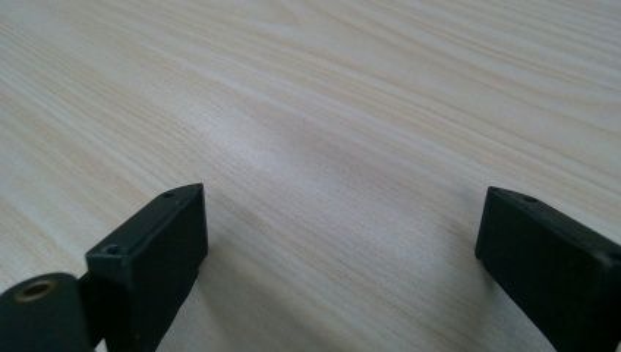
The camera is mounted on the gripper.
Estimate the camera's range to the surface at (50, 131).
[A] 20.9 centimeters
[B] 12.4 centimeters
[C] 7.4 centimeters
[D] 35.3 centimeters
B
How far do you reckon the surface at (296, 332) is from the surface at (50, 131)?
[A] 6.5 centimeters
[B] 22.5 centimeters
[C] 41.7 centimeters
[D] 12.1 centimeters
D
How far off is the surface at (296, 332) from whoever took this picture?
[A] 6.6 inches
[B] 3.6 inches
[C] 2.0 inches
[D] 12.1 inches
B
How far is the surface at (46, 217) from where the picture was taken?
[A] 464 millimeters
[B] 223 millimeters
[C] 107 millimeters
C
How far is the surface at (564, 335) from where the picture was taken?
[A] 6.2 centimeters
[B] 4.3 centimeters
A
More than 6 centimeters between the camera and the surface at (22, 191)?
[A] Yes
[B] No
A
